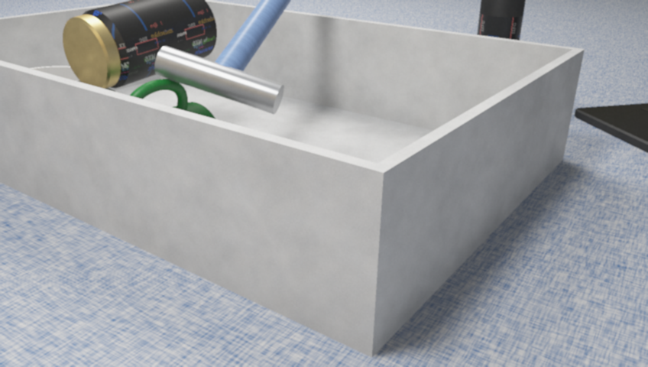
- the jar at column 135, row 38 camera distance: 22 inches.
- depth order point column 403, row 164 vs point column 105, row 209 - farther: Point column 105, row 209.
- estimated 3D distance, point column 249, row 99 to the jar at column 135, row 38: 5 inches.
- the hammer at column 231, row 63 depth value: 21 inches.
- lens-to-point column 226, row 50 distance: 21 inches.
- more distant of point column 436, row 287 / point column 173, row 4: Point column 173, row 4.
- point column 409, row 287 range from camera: 15 inches.
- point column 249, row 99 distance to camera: 20 inches.
